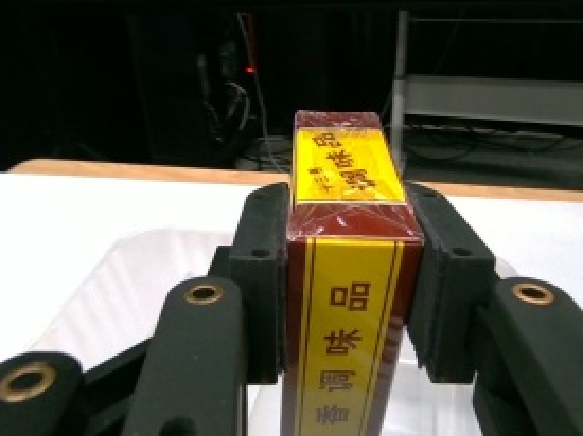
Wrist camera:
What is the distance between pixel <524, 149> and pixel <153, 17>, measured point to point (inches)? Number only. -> 62.4
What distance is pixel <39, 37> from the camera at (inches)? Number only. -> 52.9
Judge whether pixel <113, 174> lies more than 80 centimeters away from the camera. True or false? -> False.
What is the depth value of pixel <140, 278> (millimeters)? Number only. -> 305
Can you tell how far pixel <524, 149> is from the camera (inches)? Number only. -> 77.3
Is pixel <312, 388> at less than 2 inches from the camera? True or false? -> False.
